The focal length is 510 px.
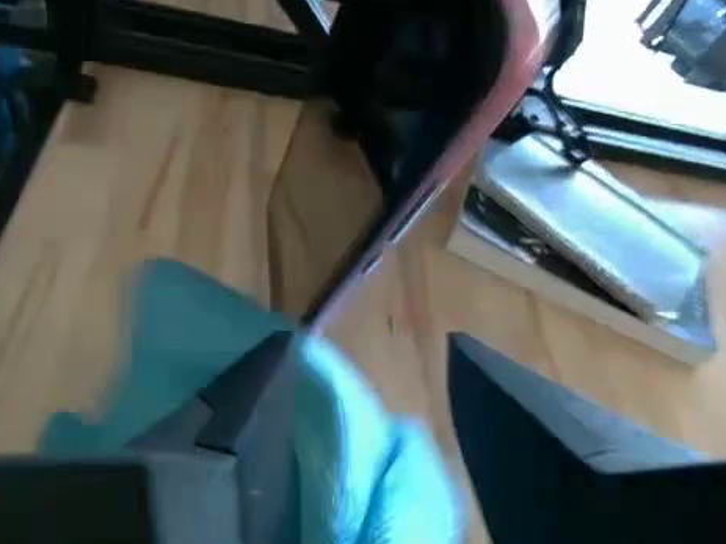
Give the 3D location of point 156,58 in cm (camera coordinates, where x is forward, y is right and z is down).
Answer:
(40.4, -17.0, -17.5)

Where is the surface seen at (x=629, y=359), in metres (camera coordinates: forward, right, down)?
(0.378, 0.192, 0.064)

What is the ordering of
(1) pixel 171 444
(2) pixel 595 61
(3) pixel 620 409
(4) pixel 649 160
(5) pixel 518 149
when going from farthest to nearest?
1. (2) pixel 595 61
2. (4) pixel 649 160
3. (5) pixel 518 149
4. (3) pixel 620 409
5. (1) pixel 171 444

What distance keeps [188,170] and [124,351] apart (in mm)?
148

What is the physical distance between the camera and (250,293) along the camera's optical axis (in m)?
0.31

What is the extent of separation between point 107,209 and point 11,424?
143 millimetres

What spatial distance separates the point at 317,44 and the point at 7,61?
0.24 m

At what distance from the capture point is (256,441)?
0.232ft

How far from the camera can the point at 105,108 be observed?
0.37 metres

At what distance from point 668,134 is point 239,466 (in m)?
0.64

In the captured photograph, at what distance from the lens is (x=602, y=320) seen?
39.3 centimetres

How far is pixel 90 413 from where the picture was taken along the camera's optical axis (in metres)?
0.25

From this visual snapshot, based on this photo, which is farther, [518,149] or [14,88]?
[518,149]

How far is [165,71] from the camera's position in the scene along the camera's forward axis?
1.343ft

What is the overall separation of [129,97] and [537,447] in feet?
1.34

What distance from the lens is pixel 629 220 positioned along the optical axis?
433 millimetres

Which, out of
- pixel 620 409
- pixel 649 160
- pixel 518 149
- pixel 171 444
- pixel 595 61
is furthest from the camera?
pixel 595 61

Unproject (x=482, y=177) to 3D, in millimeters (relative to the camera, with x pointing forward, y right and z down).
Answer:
(416, 95, -76)

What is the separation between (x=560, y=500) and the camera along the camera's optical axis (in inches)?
2.55

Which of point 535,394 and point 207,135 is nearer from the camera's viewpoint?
point 535,394

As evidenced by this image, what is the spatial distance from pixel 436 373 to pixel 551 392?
0.814ft

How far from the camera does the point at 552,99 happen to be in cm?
51.1
